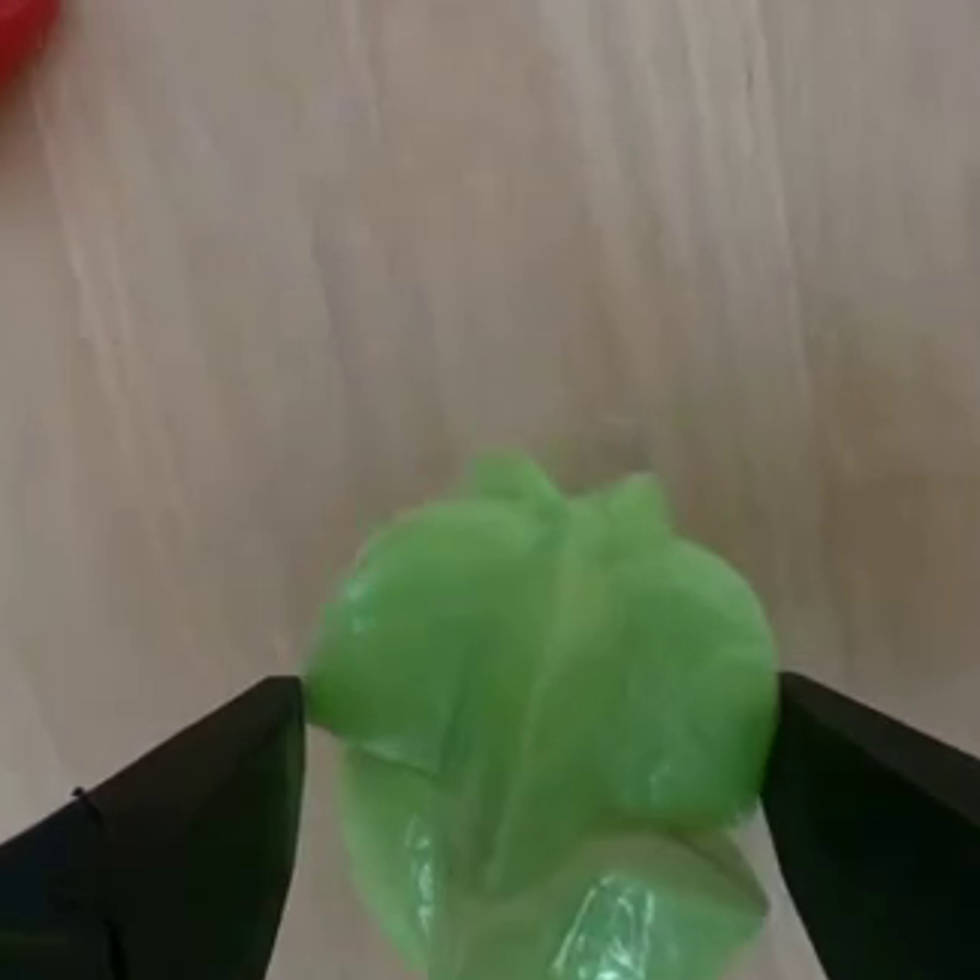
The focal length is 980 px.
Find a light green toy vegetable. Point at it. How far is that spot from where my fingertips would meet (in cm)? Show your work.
Where the fingertips would meet: at (526, 715), depth ≈ 10.9 cm
Light green toy vegetable: at (544, 661), depth ≈ 9.9 cm
Ahead = object depth - fingertip depth = 9.9 - 10.9 = -1.0 cm
Right of the fingertips ≈ 0.1 cm
Down from the fingertips ≈ -0.7 cm
Straight-line distance = sqrt(ahead^2 + right^2 + down^2) = sqrt((-1.0)^2 + 0.1^2 + (-0.7)^2) = 1.2 cm
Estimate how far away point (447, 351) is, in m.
0.13
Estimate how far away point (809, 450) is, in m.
0.12
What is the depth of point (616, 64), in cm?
11.6
